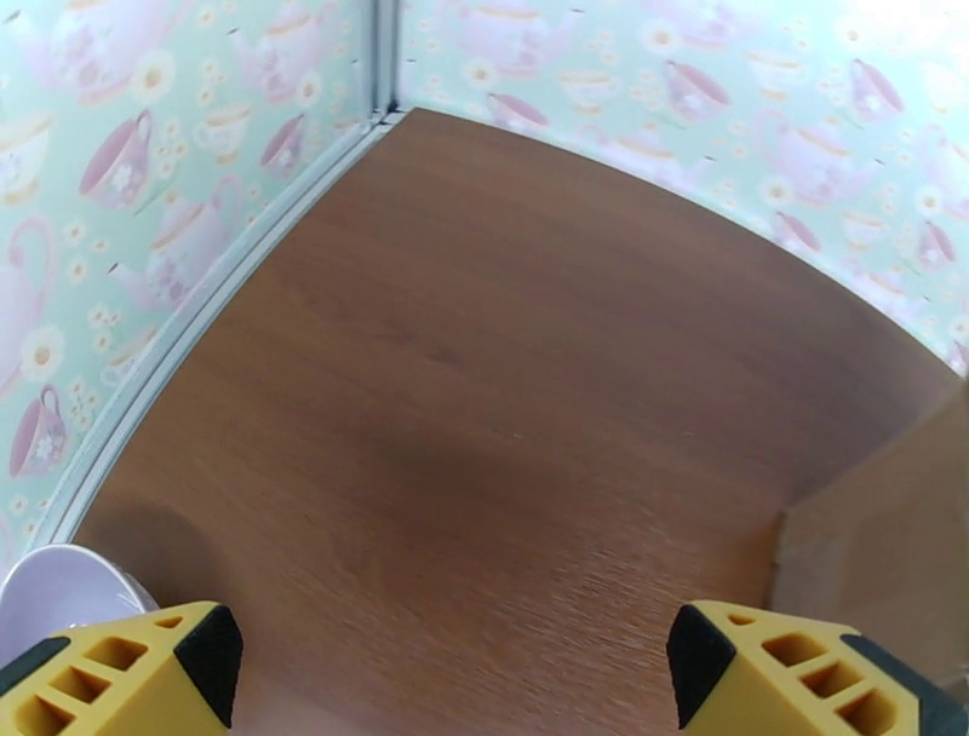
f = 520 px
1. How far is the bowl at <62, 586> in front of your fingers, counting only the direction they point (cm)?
~4.7 centimeters
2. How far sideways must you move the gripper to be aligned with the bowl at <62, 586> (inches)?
7.5 inches left
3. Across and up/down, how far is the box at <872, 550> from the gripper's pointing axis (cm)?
19.5 centimeters right, 6.4 centimeters down
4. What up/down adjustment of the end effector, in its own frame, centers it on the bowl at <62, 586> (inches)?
3.1 inches down
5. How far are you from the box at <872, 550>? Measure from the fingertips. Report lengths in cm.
~21.2 centimeters
